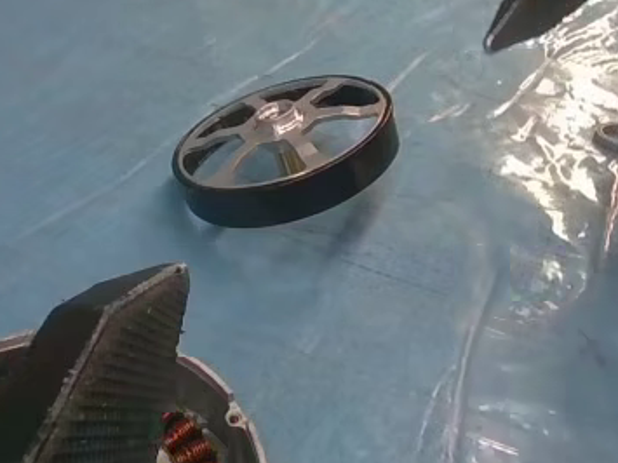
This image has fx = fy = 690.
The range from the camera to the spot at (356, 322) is 211 mm.
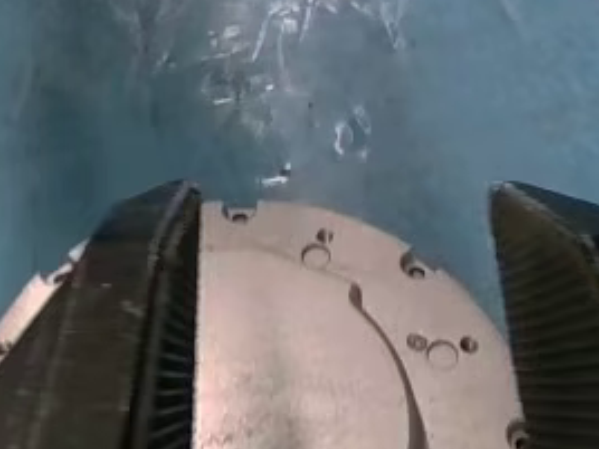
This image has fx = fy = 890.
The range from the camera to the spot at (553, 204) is 90 mm.
